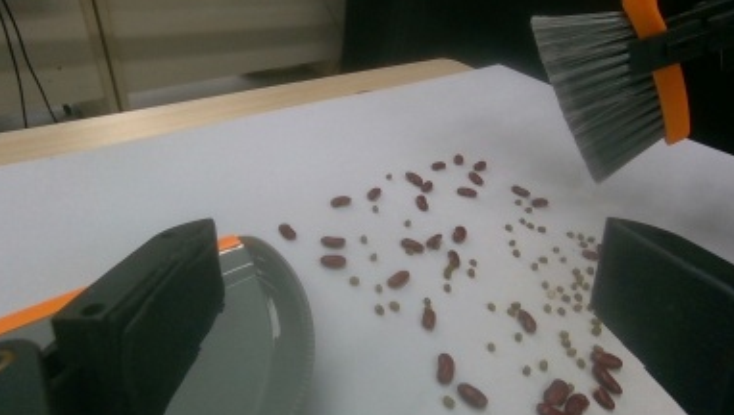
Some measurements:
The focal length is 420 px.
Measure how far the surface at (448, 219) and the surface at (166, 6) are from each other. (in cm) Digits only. 134.7
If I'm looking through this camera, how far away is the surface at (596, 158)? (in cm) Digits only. 31.0
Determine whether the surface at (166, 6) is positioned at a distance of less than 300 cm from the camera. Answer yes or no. Yes
